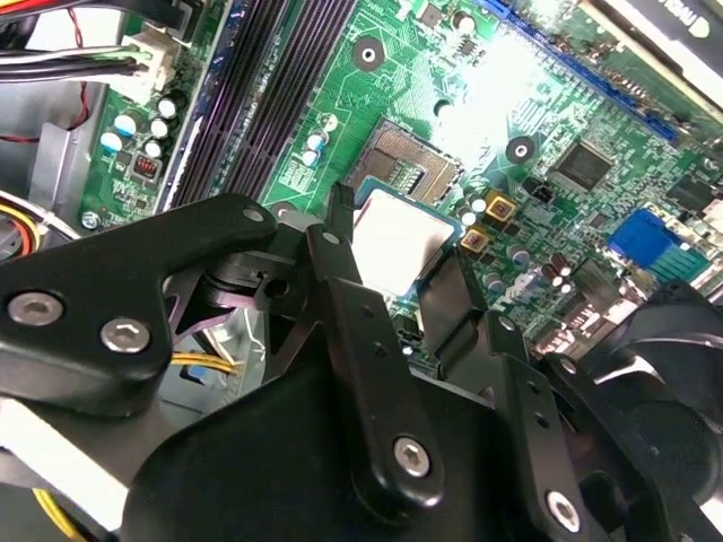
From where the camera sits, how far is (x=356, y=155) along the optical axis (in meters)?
0.19

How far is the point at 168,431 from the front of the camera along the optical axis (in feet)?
0.21

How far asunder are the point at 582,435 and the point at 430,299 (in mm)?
62

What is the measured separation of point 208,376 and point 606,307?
216 mm

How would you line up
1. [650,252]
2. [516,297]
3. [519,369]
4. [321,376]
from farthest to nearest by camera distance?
[516,297]
[650,252]
[519,369]
[321,376]

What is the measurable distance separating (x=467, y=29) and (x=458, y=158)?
1.97 inches

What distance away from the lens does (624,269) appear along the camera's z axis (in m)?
0.22

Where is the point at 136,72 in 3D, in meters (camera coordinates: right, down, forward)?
(-0.073, -0.064, 0.144)

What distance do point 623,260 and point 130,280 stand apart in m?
0.22

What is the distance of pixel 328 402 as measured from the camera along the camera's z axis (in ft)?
0.24

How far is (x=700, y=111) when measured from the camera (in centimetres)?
11.5

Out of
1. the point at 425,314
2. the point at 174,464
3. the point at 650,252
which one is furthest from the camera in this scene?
the point at 650,252

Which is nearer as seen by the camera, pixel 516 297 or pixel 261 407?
pixel 261 407

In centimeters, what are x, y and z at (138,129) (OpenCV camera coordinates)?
(-8.6, -5.4, 17.1)

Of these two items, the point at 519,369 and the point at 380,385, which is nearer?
the point at 380,385

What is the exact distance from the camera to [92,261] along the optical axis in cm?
7.3

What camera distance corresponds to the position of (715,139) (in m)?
0.13

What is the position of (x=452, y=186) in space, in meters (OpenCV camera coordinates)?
(0.040, -0.036, 0.196)

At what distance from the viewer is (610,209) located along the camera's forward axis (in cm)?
20.7

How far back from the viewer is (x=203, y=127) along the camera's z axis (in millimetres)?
172

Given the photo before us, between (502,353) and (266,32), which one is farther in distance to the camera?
(266,32)

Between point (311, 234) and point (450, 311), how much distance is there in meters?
0.05

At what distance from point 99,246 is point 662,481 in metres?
0.12
